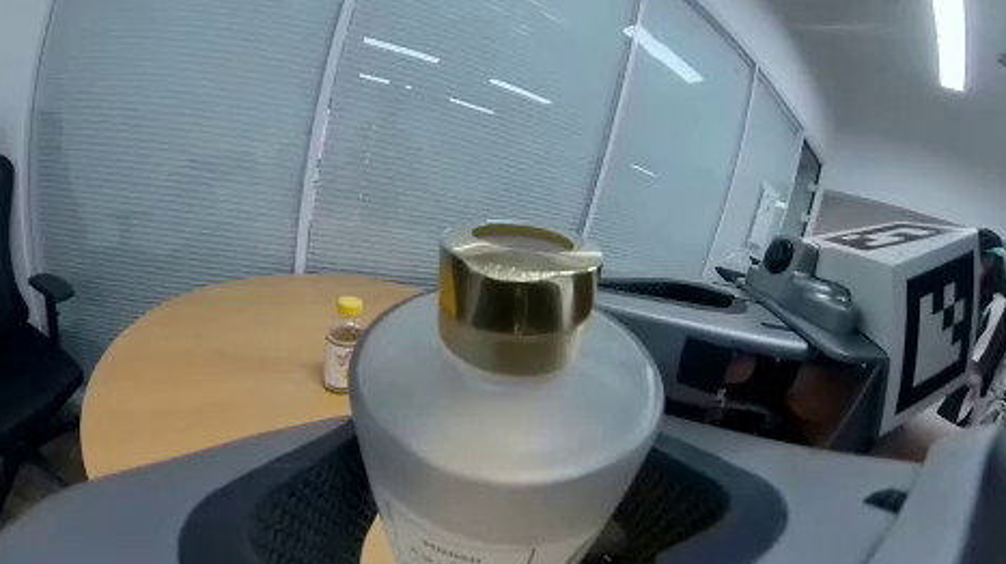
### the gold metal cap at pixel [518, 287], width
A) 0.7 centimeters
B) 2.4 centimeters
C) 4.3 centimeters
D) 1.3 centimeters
B) 2.4 centimeters

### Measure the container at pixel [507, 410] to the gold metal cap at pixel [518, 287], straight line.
2.2 centimeters

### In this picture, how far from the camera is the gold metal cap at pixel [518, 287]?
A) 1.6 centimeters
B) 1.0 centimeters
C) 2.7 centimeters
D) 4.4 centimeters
D) 4.4 centimeters

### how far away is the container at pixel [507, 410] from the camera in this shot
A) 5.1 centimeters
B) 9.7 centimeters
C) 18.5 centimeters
A) 5.1 centimeters

